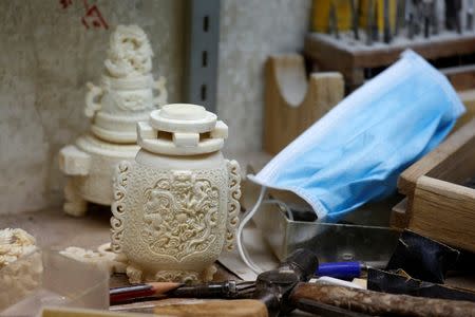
The larger object between the carved ivory jar at (x=176, y=197) and the blue surgical mask at (x=364, y=142) turns out to be the blue surgical mask.
In the real world, the longest dimension of the ivory jar lid at (x=182, y=131) is about 0.061 meters.
The camera is separated from the wooden plank at (x=295, y=99) by 1.308 meters.
The width across the scattered carving tool at (x=182, y=291) works out to 0.009 meters.
